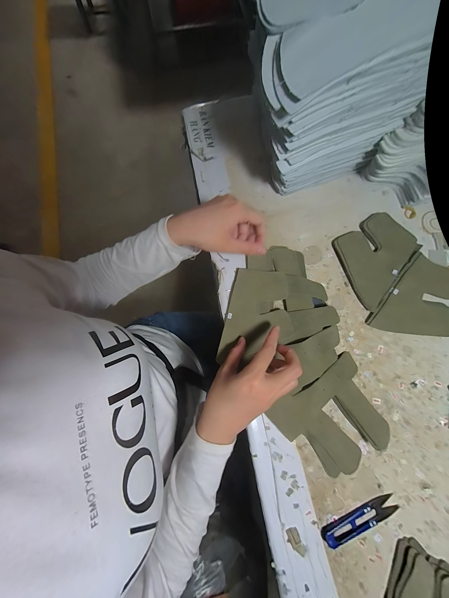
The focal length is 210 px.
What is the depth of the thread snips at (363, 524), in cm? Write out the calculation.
Opposite edges: (327, 545), (397, 504)
True span: about 10.1 cm
Span in the image = sqrt((397 - 327)^2 + (545 - 504)^2) = 81 px
Depth = focal length * true span / span in the image = 210 * 10.1 / 81 = 26.2 cm
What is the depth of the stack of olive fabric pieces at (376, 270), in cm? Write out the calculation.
Opposite edges: (332, 240), (377, 308)
True span: about 12.9 cm
Span in the image = sqrt((377 - 332)^2 + (308 - 240)^2) = 82 px
Depth = focal length * true span / span in the image = 210 * 12.9 / 82 = 33.0 cm
